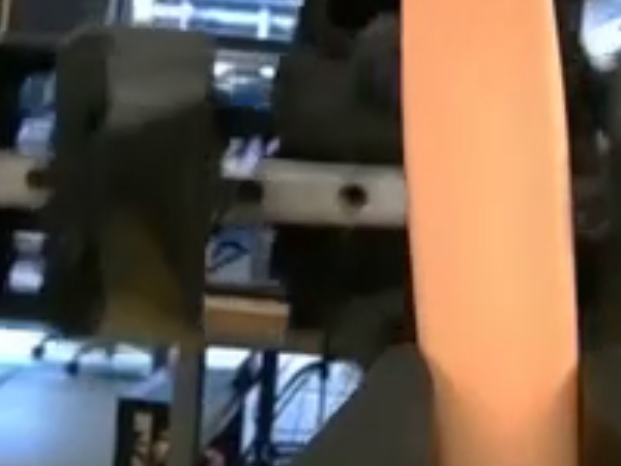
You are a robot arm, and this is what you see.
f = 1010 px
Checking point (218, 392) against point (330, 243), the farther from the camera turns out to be point (218, 392).
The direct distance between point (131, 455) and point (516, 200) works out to 2.50m.
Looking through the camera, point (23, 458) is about 3.40m away.
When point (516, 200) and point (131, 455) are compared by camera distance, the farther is point (131, 455).
